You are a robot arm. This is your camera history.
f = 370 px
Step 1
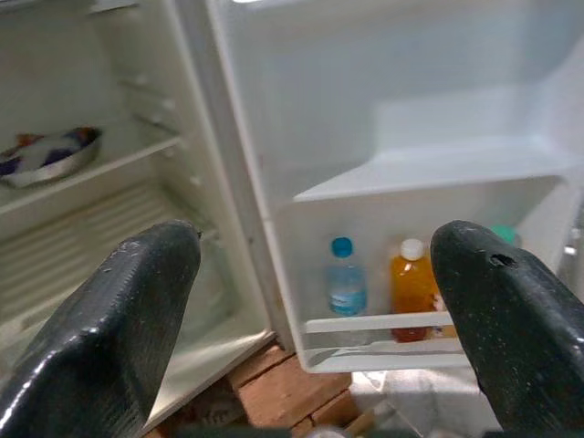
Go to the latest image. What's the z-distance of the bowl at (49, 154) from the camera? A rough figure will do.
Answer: 506 mm
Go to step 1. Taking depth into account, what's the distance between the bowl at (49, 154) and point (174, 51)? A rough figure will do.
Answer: 230 mm
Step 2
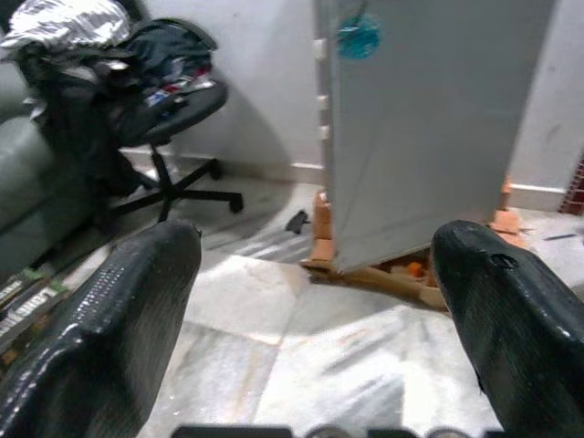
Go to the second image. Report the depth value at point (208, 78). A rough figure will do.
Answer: 1223 mm
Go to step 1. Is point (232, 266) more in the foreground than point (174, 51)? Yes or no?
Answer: no
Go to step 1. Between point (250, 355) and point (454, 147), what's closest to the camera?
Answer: point (454, 147)
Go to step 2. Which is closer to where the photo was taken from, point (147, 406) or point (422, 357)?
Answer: point (147, 406)
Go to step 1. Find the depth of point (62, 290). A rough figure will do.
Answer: 550 mm
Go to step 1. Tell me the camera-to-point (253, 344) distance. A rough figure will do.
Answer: 710 mm
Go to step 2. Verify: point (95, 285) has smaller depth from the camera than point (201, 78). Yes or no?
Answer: yes
